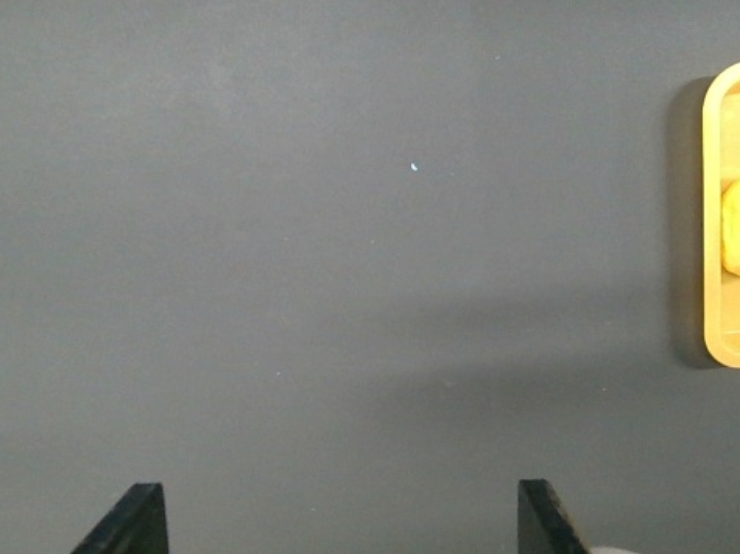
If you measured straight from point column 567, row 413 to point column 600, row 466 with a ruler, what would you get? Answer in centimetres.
6.6 cm
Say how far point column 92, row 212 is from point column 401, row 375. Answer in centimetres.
31.2 cm
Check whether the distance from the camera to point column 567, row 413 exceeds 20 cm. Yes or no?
Yes
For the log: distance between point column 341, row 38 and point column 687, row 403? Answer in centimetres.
46.1 cm
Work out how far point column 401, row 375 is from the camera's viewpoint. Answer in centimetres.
56.1 cm
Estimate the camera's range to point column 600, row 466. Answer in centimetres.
57.7 cm
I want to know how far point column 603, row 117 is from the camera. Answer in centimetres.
51.7 cm
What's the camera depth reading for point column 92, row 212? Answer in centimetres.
53.5 cm
